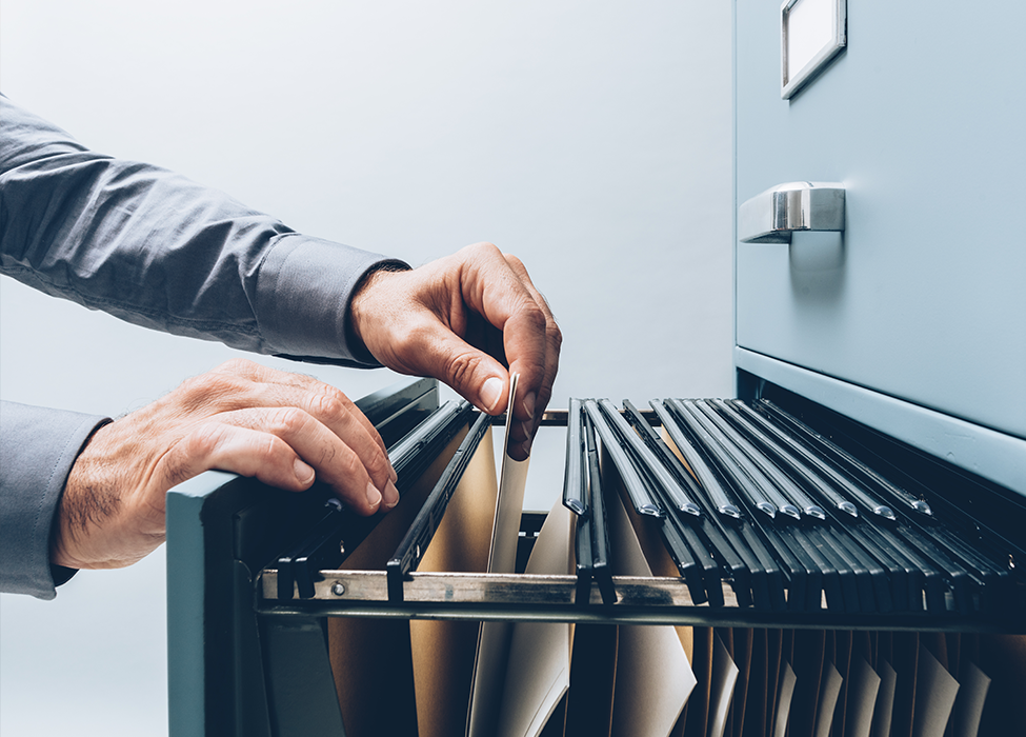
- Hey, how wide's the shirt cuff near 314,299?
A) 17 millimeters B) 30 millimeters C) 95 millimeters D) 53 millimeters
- C)
